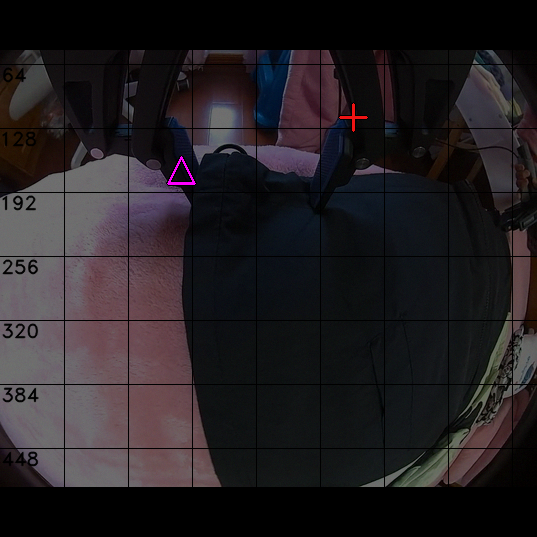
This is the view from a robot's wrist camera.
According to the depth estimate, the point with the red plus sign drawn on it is 0.053 m from the camera.
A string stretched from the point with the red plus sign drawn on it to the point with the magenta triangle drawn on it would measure 0.071 m.
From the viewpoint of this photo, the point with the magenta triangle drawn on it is 0.078 m away.
